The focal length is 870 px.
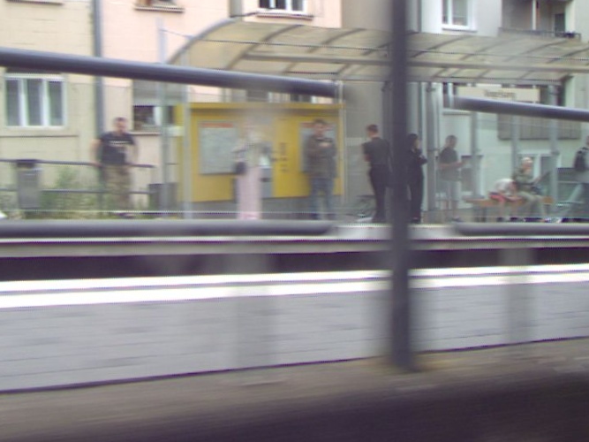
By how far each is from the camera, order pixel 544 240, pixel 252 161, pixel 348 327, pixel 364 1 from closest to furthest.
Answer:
1. pixel 364 1
2. pixel 348 327
3. pixel 252 161
4. pixel 544 240

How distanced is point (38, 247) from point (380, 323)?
371 inches

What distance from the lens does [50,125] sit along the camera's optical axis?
22427mm

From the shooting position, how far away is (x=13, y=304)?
3.28m

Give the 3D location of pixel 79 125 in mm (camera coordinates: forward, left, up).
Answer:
(22882, 5845, 2492)

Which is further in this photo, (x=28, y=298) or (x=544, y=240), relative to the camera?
(x=544, y=240)

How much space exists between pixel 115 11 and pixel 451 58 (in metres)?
10.5

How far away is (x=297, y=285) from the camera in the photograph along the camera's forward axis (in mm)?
4245

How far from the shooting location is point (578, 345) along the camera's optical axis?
329 cm

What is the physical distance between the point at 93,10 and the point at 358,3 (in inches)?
842

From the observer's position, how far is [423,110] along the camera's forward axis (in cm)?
300

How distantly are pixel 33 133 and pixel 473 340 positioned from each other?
20493 millimetres

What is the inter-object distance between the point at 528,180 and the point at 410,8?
16593mm

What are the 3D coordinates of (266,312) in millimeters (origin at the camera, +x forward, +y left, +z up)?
(3256, 116, -327)

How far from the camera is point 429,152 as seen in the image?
3.03 meters

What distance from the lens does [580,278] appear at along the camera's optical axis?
5.34 meters

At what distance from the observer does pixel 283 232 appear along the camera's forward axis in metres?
13.1

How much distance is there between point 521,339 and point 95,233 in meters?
8.72

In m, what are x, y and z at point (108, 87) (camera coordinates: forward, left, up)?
(23.30, 5.12, 3.53)

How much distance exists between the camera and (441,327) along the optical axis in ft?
11.1

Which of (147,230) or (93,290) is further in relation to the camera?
(147,230)

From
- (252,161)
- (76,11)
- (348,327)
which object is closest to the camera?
(348,327)
